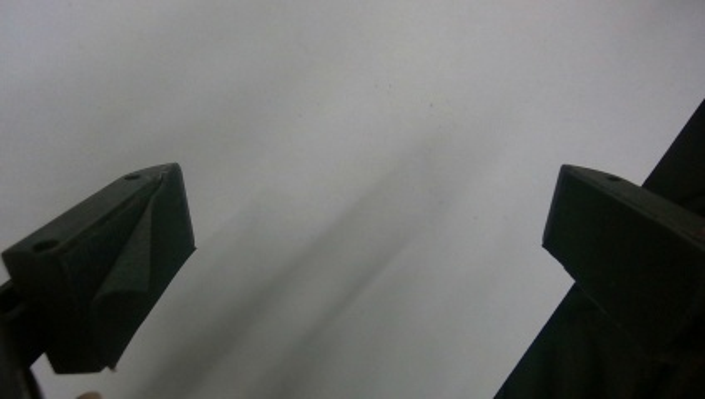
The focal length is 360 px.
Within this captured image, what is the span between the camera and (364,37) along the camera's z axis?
0.451 feet

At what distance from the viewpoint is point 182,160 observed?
117 mm

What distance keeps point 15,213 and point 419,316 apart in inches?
5.26

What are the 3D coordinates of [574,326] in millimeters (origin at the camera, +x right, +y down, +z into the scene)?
(99, 57, 160)

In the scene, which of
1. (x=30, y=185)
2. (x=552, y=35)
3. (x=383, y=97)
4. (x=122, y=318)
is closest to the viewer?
(x=122, y=318)

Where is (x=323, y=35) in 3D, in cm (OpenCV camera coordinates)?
(-1.1, -6.1, 13.3)

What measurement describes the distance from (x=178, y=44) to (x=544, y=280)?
16.8 cm

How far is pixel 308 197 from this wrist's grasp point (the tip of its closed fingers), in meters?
0.029

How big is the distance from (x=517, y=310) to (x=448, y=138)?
3.02 inches

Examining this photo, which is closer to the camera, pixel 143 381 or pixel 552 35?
pixel 143 381

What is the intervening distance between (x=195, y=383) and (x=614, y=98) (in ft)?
0.699

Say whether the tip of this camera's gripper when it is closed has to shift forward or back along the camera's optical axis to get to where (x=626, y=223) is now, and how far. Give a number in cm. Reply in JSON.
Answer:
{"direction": "back", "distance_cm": 3.9}

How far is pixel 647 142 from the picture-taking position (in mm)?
176

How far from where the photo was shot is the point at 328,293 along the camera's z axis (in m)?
0.128

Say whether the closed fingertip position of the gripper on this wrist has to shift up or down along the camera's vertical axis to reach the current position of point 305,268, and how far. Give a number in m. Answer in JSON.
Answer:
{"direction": "down", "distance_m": 0.029}

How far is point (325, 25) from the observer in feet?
0.437

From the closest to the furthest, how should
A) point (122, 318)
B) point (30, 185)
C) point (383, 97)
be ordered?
point (122, 318) → point (30, 185) → point (383, 97)

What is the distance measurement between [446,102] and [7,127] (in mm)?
145

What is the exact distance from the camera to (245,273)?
12.0cm

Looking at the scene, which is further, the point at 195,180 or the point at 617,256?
the point at 195,180

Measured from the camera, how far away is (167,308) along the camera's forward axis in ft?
0.371

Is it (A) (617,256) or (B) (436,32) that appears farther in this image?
(B) (436,32)

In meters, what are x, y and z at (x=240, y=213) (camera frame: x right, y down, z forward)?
(-0.038, 0.005, 0.121)

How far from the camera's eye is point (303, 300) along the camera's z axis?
125 millimetres

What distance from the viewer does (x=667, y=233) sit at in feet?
0.198

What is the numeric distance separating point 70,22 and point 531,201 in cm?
17.8

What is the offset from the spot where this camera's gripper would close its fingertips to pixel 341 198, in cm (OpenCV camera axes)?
(-0.9, 0.4, 2.4)
